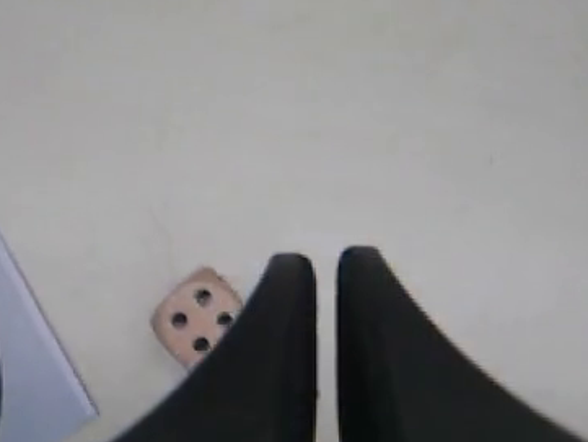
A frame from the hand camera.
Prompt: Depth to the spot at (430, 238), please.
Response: 325 millimeters

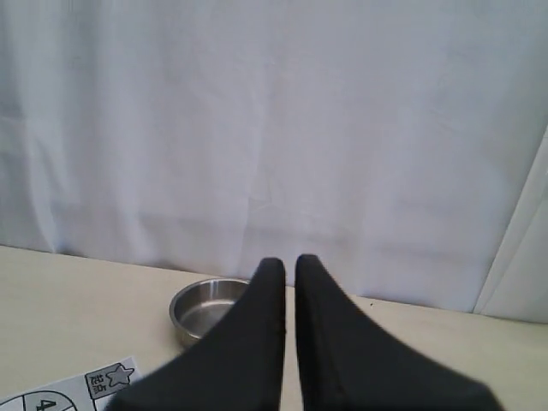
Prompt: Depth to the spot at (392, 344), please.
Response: 71 millimeters

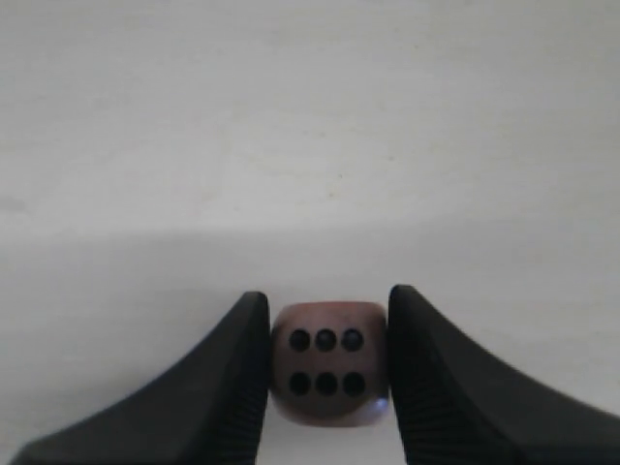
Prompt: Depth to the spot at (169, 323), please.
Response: 193 millimeters

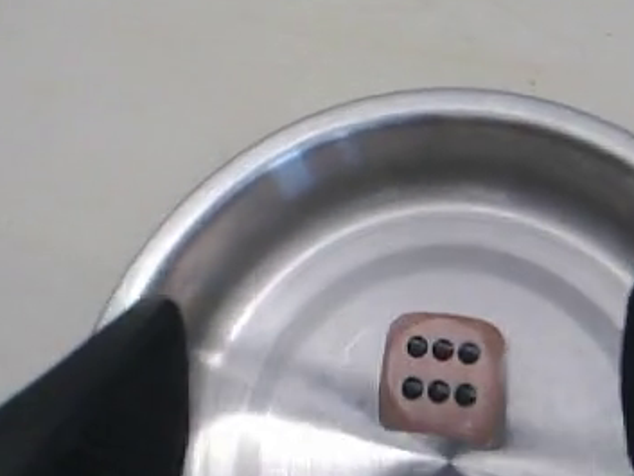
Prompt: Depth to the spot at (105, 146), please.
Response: 291 millimeters

